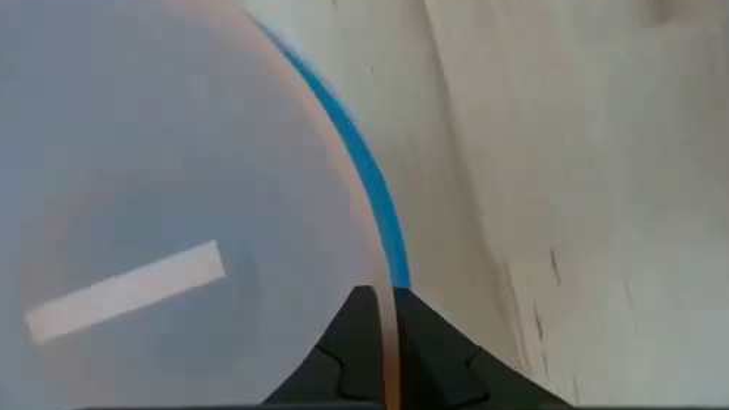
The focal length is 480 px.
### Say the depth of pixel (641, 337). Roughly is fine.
About 17 centimetres.

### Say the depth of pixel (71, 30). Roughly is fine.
About 12 centimetres.

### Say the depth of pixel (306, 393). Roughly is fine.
About 6 centimetres.

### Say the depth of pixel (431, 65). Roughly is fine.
About 18 centimetres.

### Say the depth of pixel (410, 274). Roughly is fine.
About 18 centimetres.

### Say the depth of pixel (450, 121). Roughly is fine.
About 18 centimetres.

